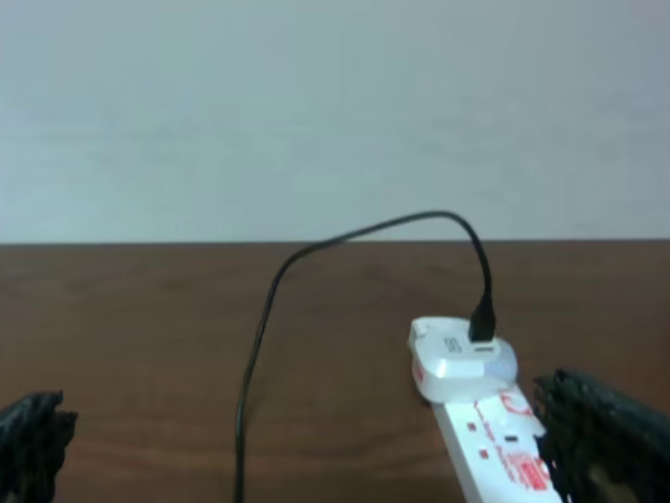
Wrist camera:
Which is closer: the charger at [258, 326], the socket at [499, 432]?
socket
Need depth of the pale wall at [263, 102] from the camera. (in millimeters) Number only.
552
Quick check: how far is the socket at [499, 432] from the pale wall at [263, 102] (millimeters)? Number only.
412
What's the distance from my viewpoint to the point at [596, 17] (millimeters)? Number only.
545
